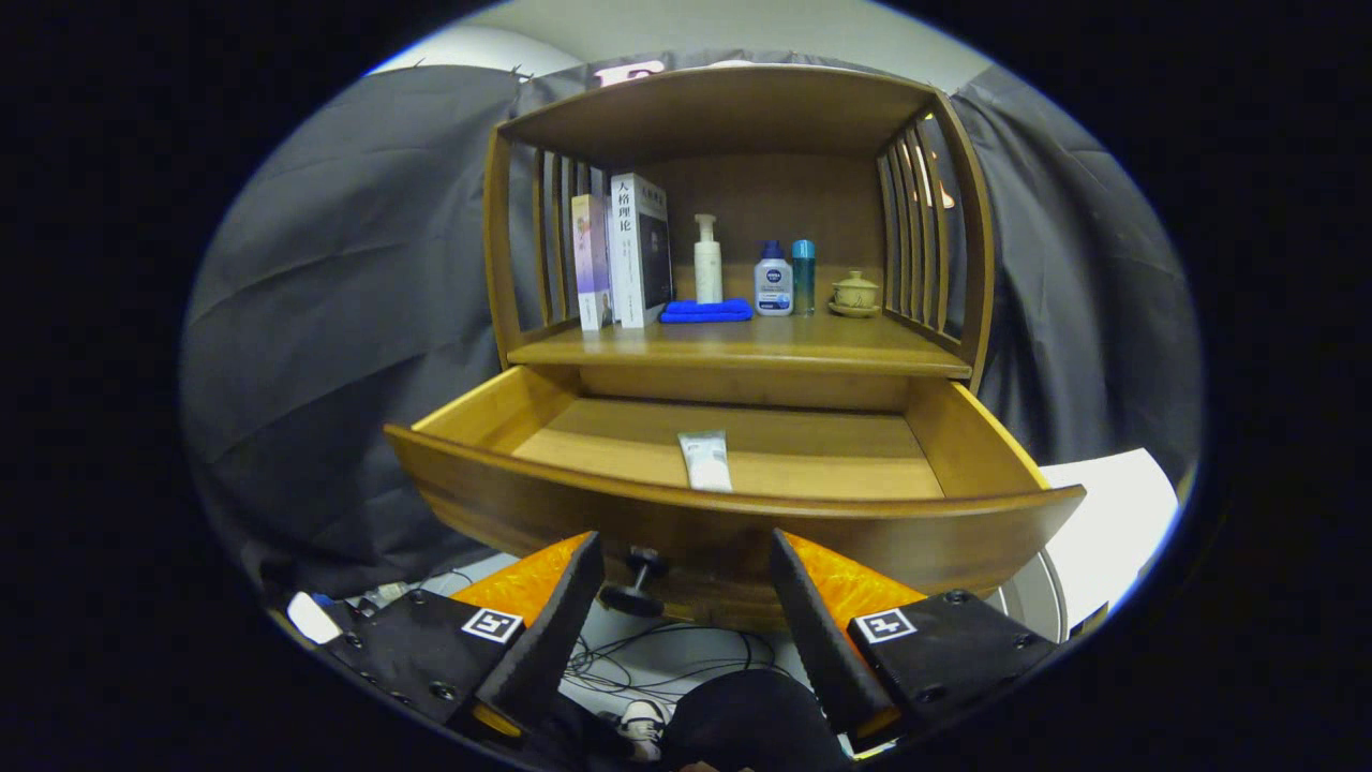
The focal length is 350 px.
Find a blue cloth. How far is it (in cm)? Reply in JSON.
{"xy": [683, 312], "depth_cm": 50.2}
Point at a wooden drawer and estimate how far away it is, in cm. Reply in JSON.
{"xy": [879, 468], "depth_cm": 31.8}
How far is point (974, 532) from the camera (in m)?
0.110
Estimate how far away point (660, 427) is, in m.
0.433
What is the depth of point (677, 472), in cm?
34.6
